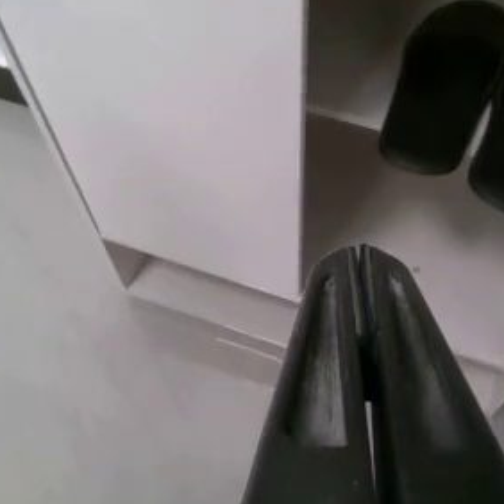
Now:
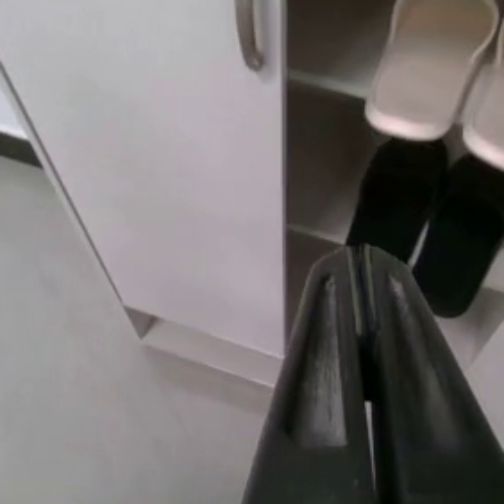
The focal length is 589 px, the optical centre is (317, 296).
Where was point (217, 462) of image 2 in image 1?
[215, 437]
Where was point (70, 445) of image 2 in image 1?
[37, 416]
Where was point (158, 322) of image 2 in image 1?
[149, 266]
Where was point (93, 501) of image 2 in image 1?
[63, 483]
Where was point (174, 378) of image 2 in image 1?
[165, 337]
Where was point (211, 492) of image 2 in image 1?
[207, 474]
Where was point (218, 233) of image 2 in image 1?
[215, 98]
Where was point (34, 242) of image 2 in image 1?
[8, 184]
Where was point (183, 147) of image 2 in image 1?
out of view
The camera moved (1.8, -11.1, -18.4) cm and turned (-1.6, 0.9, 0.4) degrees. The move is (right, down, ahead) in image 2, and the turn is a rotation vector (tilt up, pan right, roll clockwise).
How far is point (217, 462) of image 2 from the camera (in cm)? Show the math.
Match in image 1: (215, 437)
Lens distortion: small
With the camera's turn undone = (215, 437) rotated by (1.6, -0.9, -0.4) degrees = (207, 421)
Disparity in y = 421 - 462 = -41 px
Pixels from centre = 421 - 296 = 125 px
Depth = (focal length * move down - pixels from centre * move ahead) / disparity = (589 * (-11.1) - 125 * (-18.4)) / (-41) = (-6537.9 - (-2300)) / (-41) = -4237.9 / (-41) = 103.4 cm
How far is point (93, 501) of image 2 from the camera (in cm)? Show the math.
Match in image 1: (63, 483)
Lens distortion: small
With the camera's turn undone = (63, 483) rotated by (1.6, -0.9, -0.4) degrees = (55, 468)
Disparity in x = 55 - 93 = -38 px
Pixels from centre = 55 - 317 = -262 px
Depth = (focal length * move right - pixels from centre * move ahead) / disparity = (589 * 1.8 - (-262) * (-18.4)) / (-38) = (1060.2 - 4820.8) / (-38) = -3760.6 / (-38) = 99.0 cm
